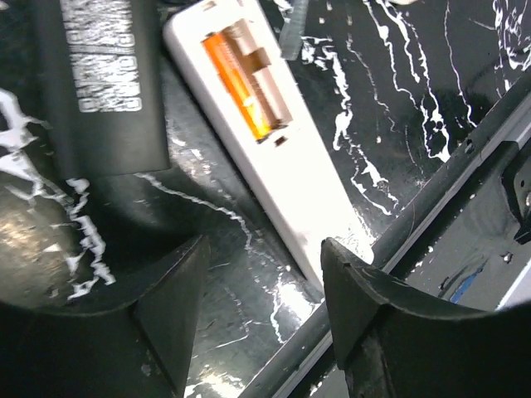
If you want to line up with the white remote at pixel (x=286, y=162), is it a left or a right move? Answer: Right
Would the gripper still be short of the orange battery at pixel (x=236, y=83) after advancing 0.02 m in the direction it points? Answer: Yes
So if I just push forward from here, do I pass within 0.02 m of the orange battery at pixel (x=236, y=83)? Answer: No
Forward gap along the gripper's axis between gripper tips and the white remote at pixel (x=286, y=162)? Answer: About 0.026 m
